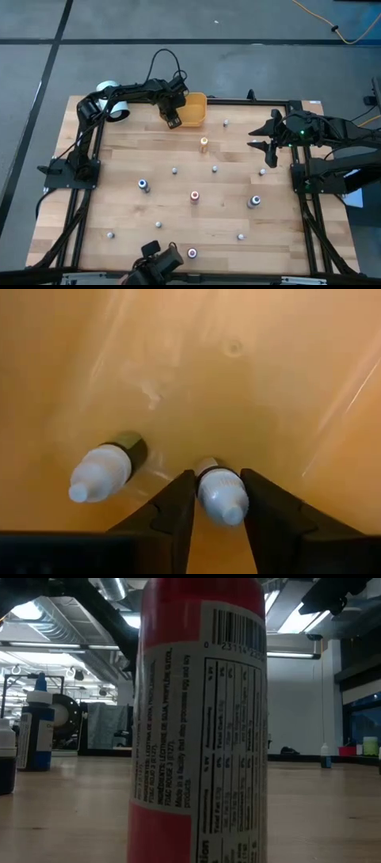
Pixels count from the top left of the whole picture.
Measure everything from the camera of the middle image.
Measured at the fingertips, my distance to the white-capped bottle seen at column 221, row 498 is 2.6 centimetres.
